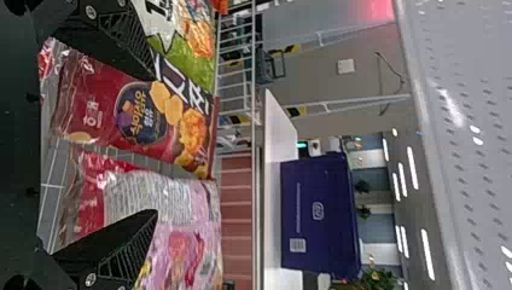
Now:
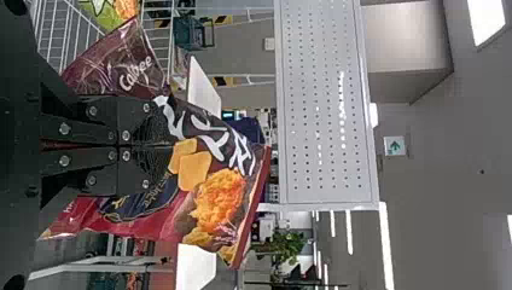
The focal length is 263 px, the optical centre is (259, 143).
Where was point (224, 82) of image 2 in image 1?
[297, 113]
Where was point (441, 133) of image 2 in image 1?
out of view
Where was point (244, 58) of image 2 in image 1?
[317, 85]
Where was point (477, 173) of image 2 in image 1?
out of view
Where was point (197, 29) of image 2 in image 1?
[267, 62]
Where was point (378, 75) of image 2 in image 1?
hidden
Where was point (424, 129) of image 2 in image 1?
out of view
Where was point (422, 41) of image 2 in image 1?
out of view
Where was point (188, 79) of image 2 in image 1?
[264, 116]
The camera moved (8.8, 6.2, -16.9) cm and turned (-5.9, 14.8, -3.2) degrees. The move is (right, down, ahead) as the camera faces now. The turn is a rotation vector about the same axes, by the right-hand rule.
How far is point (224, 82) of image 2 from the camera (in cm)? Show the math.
Same point in image 1: (297, 113)
Lens distortion: small
Without the rotation = (297, 113) rotated by (5.9, -14.8, 3.2) degrees = (231, 86)
Disparity in x = 231 - 224 = 7 px, too small to triangulate
Estimated depth: about 242.8 cm
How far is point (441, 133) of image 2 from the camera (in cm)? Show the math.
Same point in image 1: out of view, so can't triangulate
Estimated depth: about 238.1 cm
